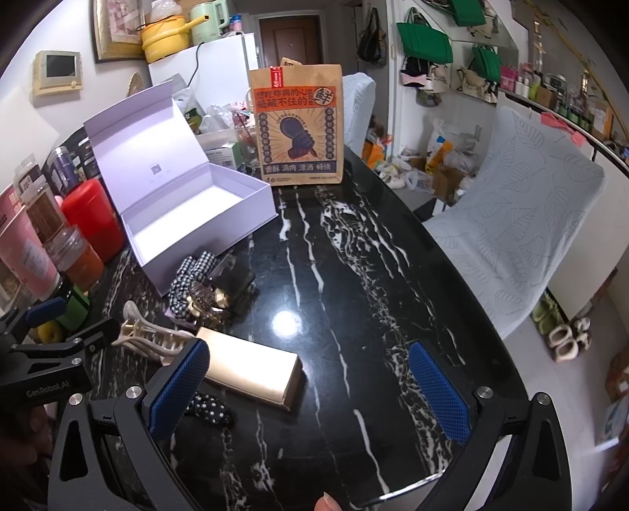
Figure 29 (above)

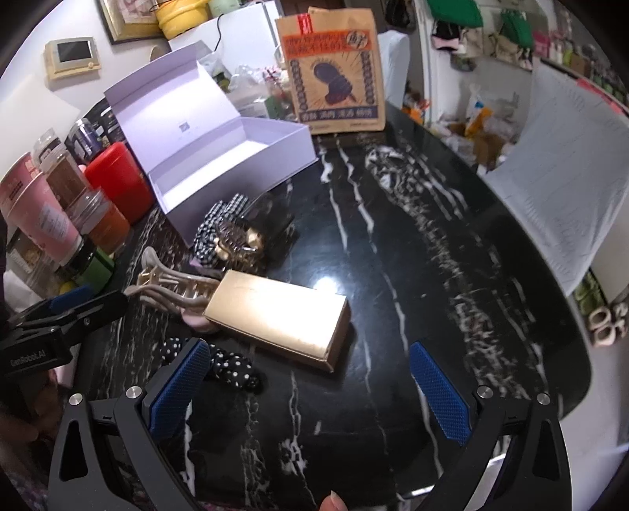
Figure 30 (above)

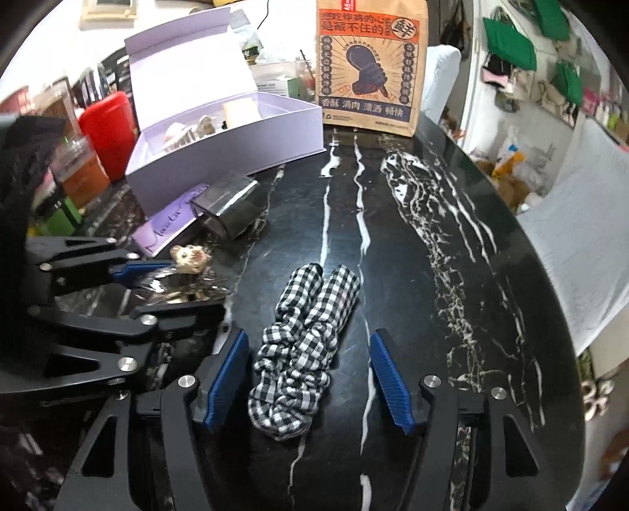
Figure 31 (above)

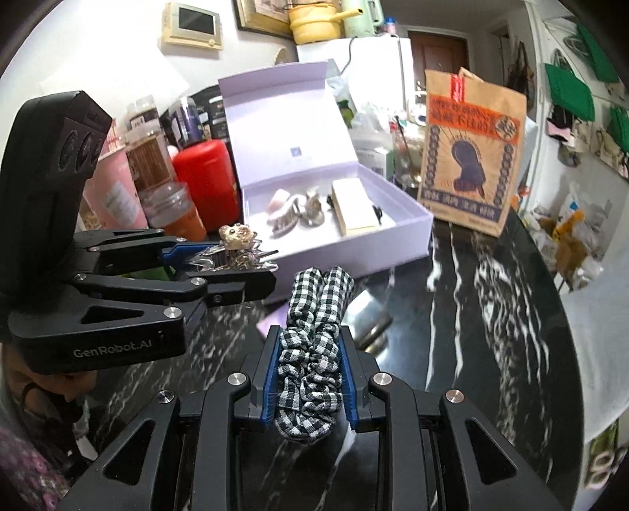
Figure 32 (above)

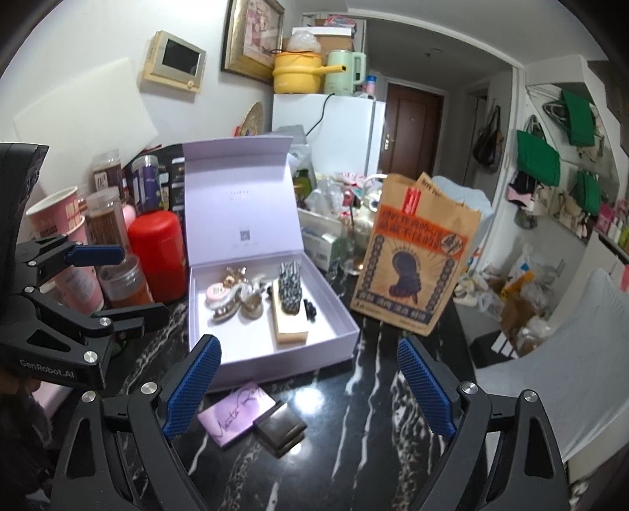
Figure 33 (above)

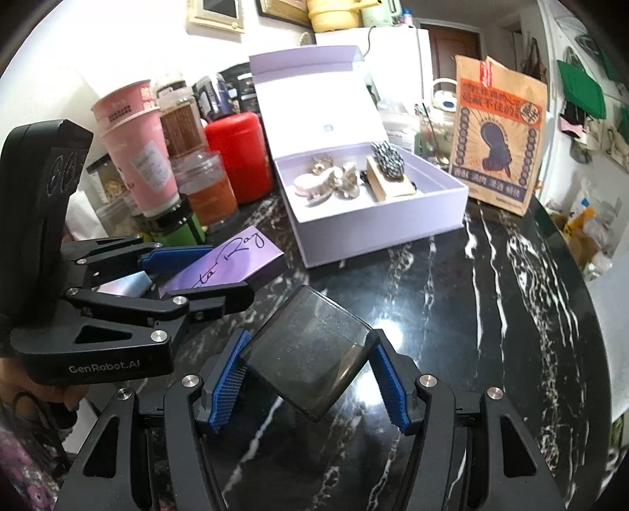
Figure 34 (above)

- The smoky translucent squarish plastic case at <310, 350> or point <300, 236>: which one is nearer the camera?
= smoky translucent squarish plastic case at <310, 350>
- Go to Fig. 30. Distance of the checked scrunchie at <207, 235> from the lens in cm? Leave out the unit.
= 21.4
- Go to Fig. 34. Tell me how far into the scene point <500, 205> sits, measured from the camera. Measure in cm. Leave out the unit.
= 29.7
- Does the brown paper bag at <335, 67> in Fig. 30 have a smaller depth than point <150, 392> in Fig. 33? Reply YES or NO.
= NO.
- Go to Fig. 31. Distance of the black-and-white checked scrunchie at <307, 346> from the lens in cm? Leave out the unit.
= 9.9
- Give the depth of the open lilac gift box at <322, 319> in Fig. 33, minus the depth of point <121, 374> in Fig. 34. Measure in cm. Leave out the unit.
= 33.6
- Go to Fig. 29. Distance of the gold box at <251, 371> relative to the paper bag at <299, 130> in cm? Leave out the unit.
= 37.8
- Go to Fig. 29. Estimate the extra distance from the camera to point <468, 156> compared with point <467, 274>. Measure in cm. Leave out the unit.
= 95.3
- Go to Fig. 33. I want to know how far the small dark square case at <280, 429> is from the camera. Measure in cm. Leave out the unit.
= 21.2
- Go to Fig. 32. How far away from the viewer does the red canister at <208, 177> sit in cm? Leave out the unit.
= 34.7
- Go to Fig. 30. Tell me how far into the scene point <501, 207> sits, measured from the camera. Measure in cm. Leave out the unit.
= 21.6
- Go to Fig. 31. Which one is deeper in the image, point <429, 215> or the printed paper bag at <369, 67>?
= printed paper bag at <369, 67>
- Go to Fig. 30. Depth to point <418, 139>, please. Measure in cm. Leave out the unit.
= 33.3
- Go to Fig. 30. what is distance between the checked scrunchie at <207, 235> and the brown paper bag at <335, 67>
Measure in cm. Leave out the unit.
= 32.9
